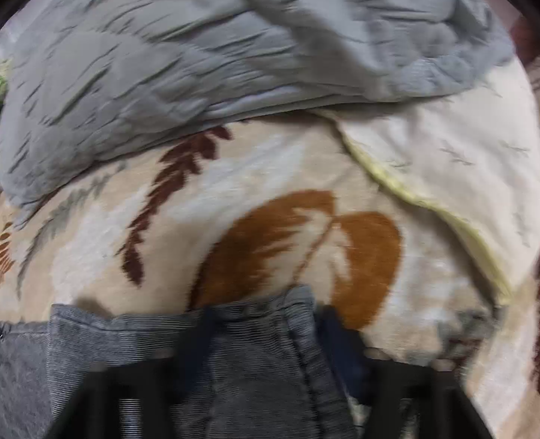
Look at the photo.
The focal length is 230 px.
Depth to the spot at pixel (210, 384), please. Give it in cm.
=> approximately 9.5 centimeters
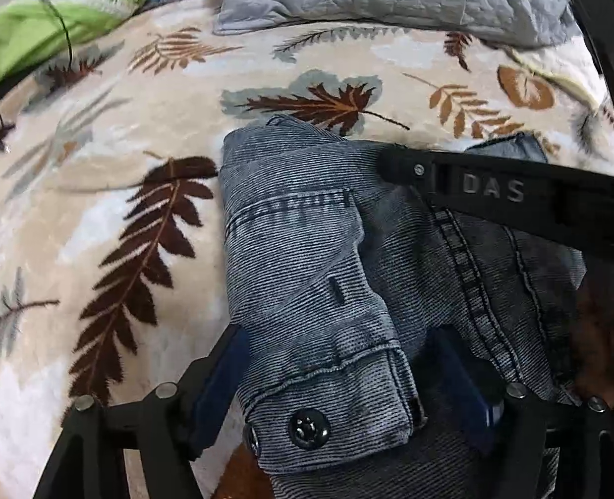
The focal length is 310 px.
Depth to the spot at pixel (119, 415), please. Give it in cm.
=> approximately 6.7 centimeters
